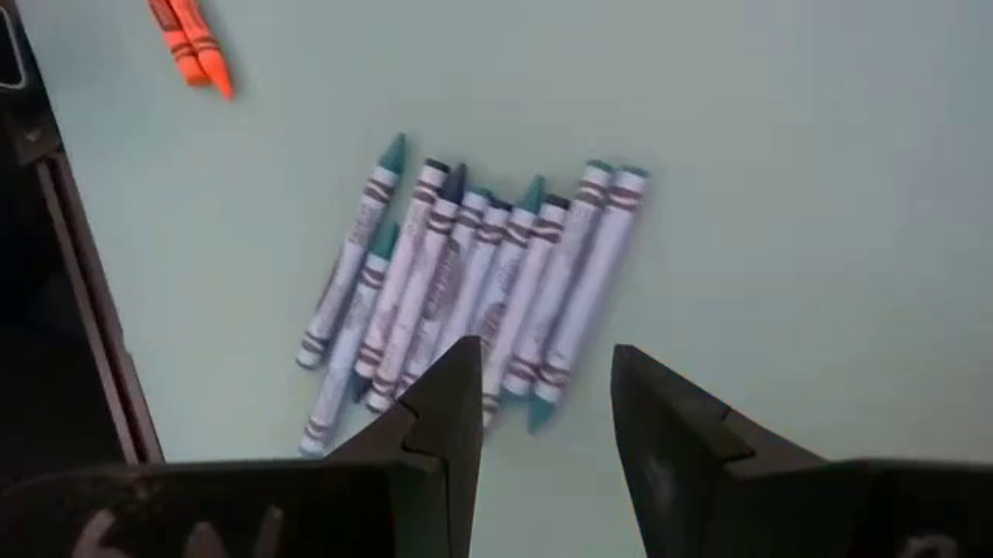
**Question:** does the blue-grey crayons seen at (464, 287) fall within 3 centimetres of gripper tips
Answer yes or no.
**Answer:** No

